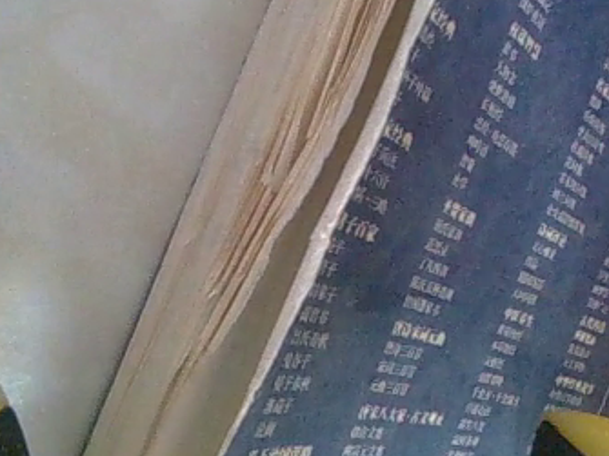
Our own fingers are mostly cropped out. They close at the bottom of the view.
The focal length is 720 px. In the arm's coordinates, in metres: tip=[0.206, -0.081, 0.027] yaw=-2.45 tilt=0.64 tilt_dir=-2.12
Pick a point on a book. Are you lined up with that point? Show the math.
Book: pixel (502, 68)
Where the gripper would land if it went straight down: (234, 410)
Error right in the image ≈ 0.054 m
Error up in the image ≈ 0.045 m
Image right, in the arm's axes = (cos(yaw), sin(yaw)) = (cos(-2.45), sin(-2.45)) = (-0.770, -0.638)
Image up, in the arm's axes = (-sin(yaw), cos(yaw)) = (0.638, -0.770)
Move = error right × image right + error up × image up = 0.054 × (-0.770, -0.638) + 0.045 × (0.638, -0.770) = (-0.013, -0.069) m
Target = tip + move = (0.206, -0.081) + (-0.013, -0.069) = (0.193, -0.150) m
Distance to move = √((-0.013)² + (-0.069)²) = 0.070 m
Lined up (within 0.02 m)? 0.070 ≥ 0.02, so no
